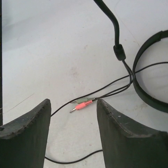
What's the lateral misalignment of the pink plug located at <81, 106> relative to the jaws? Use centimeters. Right: 1.6 centimeters
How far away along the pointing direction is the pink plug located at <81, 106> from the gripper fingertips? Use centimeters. 6.4 centimeters
